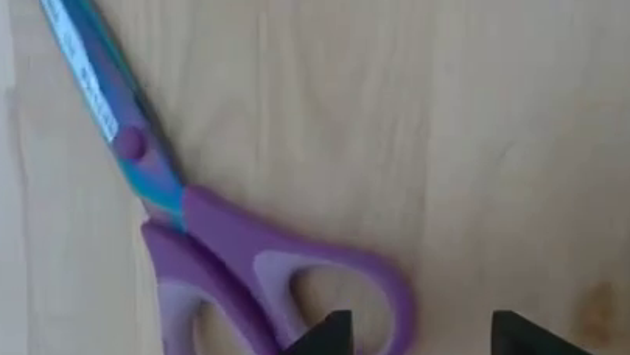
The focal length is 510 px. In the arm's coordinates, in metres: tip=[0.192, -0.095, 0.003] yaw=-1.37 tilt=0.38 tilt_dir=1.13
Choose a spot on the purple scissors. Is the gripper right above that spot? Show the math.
Purple scissors: pixel (227, 259)
Where the gripper would land: (439, 317)
Offset right in the image ≈ -0.056 m
Offset up in the image ≈ 0.012 m
Image right, in the arm's axes = (cos(yaw), sin(yaw)) = (cos(-1.37), sin(-1.37)) = (0.199, -0.980)
Image up, in the arm's axes = (-sin(yaw), cos(yaw)) = (0.980, 0.199)
Move = offset right * image right + offset up * image up = -0.056 * (0.199, -0.980) + 0.012 * (0.980, 0.199) = (0.001, 0.057) m
New position = tip + move = (0.192, -0.095) + (0.001, 0.057) = (0.193, -0.038) m
Length of the move = sqrt(0.001^2 + 0.057^2) = 0.057 m
Lined up (within 0.02 m)? 0.057 >= 0.02, so no
